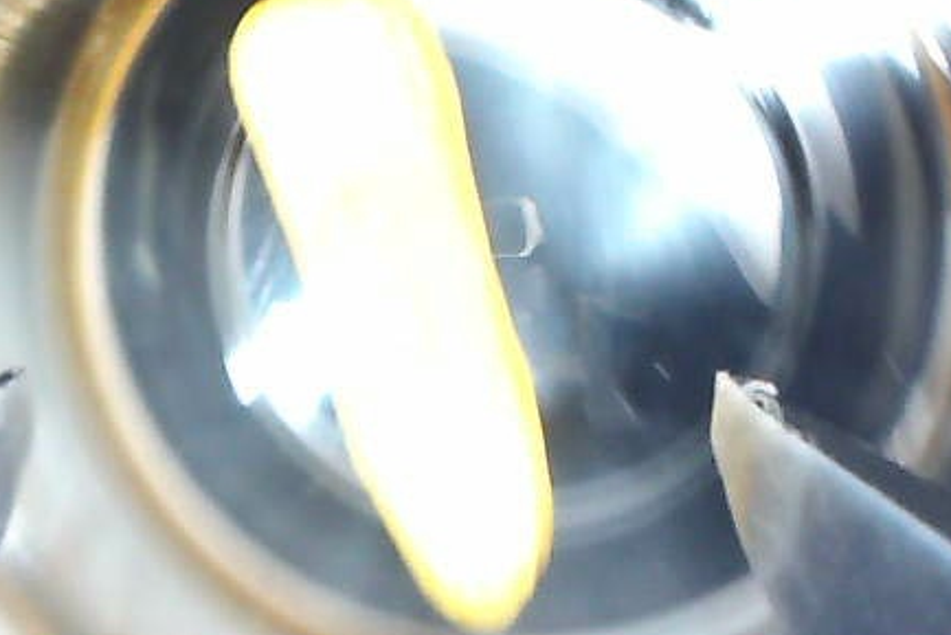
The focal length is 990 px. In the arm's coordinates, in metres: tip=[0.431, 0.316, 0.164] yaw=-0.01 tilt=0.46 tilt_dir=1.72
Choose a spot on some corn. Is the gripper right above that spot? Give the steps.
Corn: at (389, 370)
Spot straight below the gripper: (421, 397)
Offset right in the picture ~ -0.006 m
Offset up in the picture ~ 0.004 m
Picture right, in the arm's axes = (cos(yaw), sin(yaw)) = (cos(-0.01), sin(-0.01)) = (1.000, -0.010)
Picture up, in the arm's axes = (-sin(yaw), cos(yaw)) = (0.010, 1.000)
Move = offset right * picture right + offset up * picture up = -0.006 * (1.000, -0.010) + 0.004 * (0.010, 1.000) = (-0.006, 0.004) m
Target = tip + move = (0.431, 0.316) + (-0.006, 0.004) = (0.425, 0.320) m
Distance to move = sqrt((-0.006)**2 + 0.004**2) = 0.007 m
Lined up (within 0.02 m)? 0.007 < 0.02, so yes
